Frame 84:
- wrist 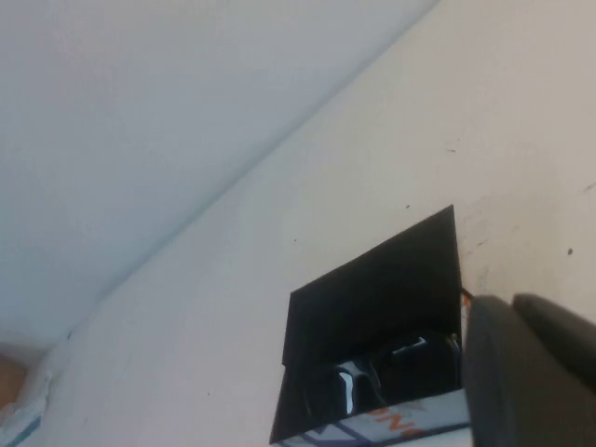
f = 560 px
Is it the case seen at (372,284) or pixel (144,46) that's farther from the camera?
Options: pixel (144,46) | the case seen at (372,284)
pixel (144,46)
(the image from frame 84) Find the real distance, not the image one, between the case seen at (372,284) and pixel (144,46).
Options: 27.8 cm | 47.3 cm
47.3 cm
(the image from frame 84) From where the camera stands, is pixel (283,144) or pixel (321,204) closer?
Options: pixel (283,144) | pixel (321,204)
pixel (321,204)
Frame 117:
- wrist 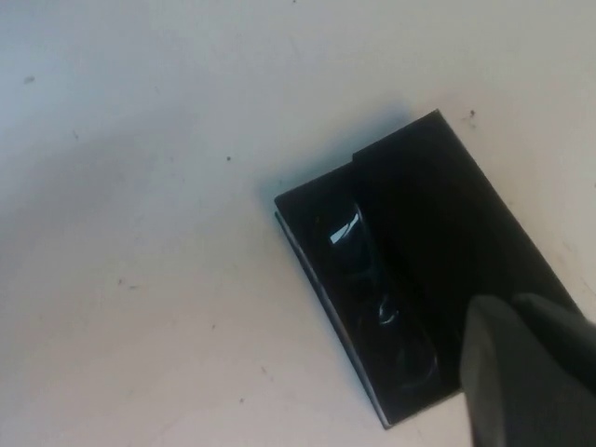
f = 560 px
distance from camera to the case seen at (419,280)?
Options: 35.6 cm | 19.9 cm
35.6 cm
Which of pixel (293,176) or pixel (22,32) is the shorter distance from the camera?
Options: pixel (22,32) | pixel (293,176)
pixel (293,176)
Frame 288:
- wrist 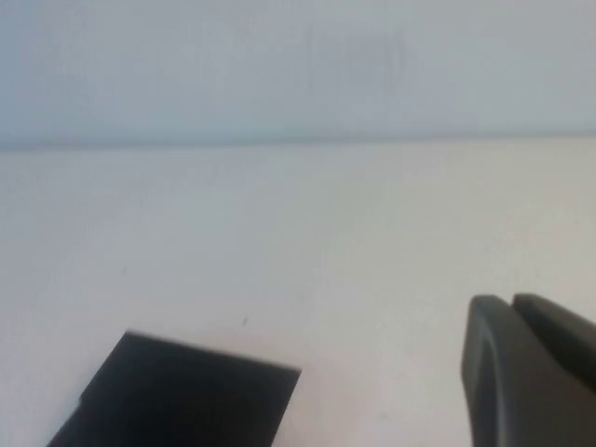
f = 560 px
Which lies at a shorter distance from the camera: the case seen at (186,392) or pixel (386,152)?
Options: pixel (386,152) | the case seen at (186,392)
the case seen at (186,392)
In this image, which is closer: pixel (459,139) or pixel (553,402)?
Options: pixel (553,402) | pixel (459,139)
pixel (553,402)
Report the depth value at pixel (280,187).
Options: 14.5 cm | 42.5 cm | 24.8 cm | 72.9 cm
72.9 cm
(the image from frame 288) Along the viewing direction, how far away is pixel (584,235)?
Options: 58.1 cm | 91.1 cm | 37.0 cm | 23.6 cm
58.1 cm
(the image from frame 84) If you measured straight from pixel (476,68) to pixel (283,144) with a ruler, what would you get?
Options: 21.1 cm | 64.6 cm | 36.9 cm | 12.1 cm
36.9 cm
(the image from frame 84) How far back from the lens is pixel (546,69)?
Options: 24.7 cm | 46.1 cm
46.1 cm
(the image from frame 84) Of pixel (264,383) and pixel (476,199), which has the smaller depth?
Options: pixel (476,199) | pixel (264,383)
pixel (476,199)
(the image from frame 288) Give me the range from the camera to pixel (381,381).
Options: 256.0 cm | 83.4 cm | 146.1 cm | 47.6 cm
47.6 cm
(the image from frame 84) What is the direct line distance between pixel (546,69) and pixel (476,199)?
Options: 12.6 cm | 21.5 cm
12.6 cm
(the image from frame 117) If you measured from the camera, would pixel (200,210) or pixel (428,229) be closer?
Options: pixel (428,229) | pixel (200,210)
pixel (428,229)
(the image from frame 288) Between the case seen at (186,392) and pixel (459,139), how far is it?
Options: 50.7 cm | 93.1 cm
50.7 cm
